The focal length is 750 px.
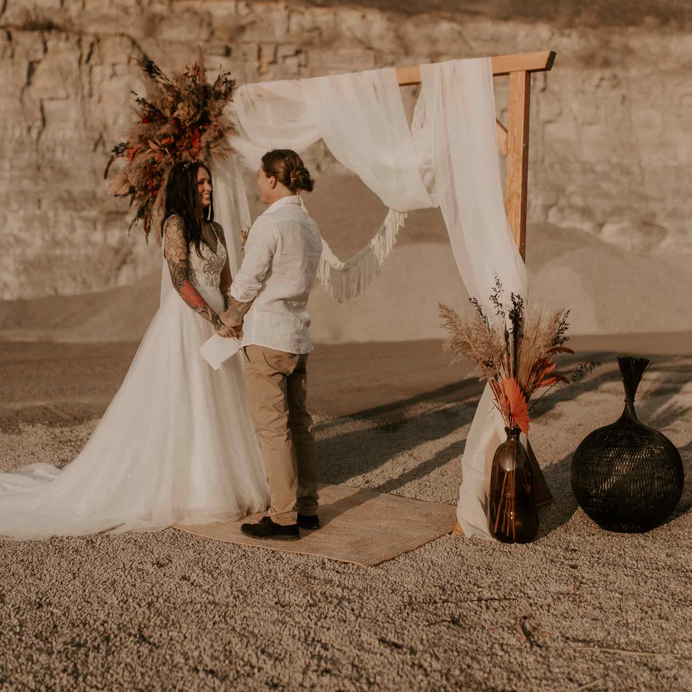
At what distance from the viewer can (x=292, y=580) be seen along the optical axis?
3.36 m

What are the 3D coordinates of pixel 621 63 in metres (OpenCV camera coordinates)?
(7.97, -8.17, 21.80)

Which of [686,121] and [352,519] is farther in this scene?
[686,121]

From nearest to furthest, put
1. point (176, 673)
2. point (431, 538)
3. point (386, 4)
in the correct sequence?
1. point (176, 673)
2. point (431, 538)
3. point (386, 4)

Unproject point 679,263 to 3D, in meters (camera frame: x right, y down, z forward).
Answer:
(8.46, -2.09, 19.13)

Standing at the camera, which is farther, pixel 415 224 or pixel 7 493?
pixel 415 224

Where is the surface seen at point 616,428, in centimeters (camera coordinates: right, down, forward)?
(148, 45, 414)

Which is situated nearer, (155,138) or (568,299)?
(155,138)

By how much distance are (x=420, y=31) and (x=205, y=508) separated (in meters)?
20.2

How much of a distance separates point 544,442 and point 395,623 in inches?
140

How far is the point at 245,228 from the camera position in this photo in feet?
16.4

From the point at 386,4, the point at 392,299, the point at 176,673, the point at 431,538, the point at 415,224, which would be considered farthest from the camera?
the point at 386,4

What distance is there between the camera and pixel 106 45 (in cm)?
1994

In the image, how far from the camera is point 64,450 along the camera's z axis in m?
5.97

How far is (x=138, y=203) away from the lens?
183 inches

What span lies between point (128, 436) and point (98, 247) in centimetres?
1591

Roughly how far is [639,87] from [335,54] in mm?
8795

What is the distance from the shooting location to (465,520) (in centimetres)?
395

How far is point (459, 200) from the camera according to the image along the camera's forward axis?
4159mm

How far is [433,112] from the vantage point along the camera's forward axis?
167 inches

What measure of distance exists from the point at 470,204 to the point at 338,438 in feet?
9.49

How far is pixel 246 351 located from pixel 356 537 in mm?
1123

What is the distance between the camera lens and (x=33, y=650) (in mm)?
2746
